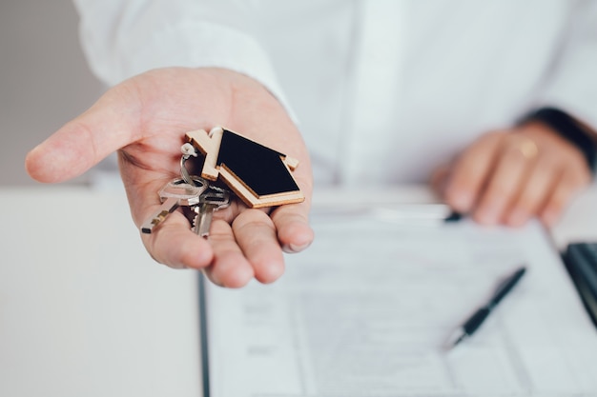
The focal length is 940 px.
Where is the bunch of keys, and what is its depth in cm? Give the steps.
Location: (189, 198)
Edge pixels: (141, 228), (212, 185)
Apparent size = sqrt((212 - 141)^2 + (228 - 185)^2) = 83 px
True size ≈ 3.3 cm
Distance from the camera = focal length * true size / apparent size = 940 * 3.3 / 83 = 37.4 cm
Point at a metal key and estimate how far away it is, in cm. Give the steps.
Location: (175, 199)
Edge pixels: (141, 228), (202, 178)
Apparent size = sqrt((202 - 141)^2 + (228 - 178)^2) = 79 px
True size ≈ 3.1 cm
Distance from the camera = focal length * true size / apparent size = 940 * 3.1 / 79 = 36.9 cm
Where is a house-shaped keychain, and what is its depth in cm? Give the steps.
Location: (247, 168)
Edge pixels: (187, 132), (303, 200)
Apparent size = sqrt((303 - 187)^2 + (200 - 132)^2) = 134 px
True size ≈ 5.6 cm
Distance from the camera = focal length * true size / apparent size = 940 * 5.6 / 134 = 39.3 cm
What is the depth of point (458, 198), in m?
0.53
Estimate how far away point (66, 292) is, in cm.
42.3
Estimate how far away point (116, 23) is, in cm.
50.5
